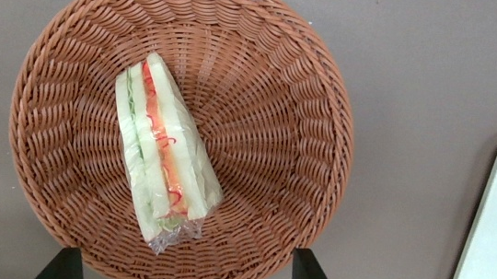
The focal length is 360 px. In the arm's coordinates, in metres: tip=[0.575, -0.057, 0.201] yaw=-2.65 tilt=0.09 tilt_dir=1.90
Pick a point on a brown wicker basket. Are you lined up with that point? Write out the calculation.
Brown wicker basket: pixel (258, 78)
Spot straight below the gripper: (200, 180)
Offset right in the image ~ 0.049 m
Offset up in the image ~ 0.062 m
Image right, in the arm's axes = (cos(yaw), sin(yaw)) = (cos(-2.65), sin(-2.65)) = (-0.882, -0.472)
Image up, in the arm's axes = (-sin(yaw), cos(yaw)) = (0.472, -0.882)
Move = offset right * image right + offset up * image up = 0.049 * (-0.882, -0.472) + 0.062 * (0.472, -0.882) = (-0.014, -0.078) m
Target = tip + move = (0.575, -0.057) + (-0.014, -0.078) = (0.561, -0.135) m
Length of the move = sqrt((-0.014)**2 + (-0.078)**2) = 0.079 m
Lined up (within 0.02 m)? 0.079 >= 0.02, so no
